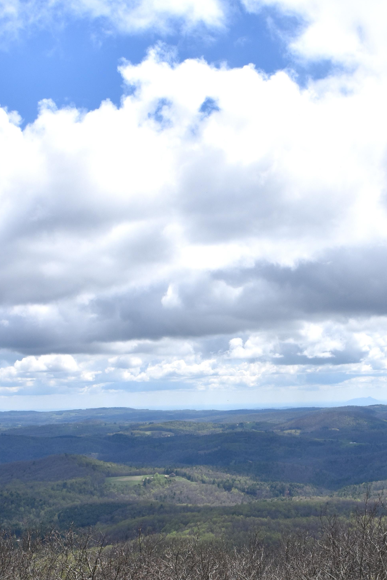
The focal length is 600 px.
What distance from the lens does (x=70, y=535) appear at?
36.3 meters

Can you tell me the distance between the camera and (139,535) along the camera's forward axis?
166 feet

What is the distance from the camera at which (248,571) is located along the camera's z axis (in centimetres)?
4852

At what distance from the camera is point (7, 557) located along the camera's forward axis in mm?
46545

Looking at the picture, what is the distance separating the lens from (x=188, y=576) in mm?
40245
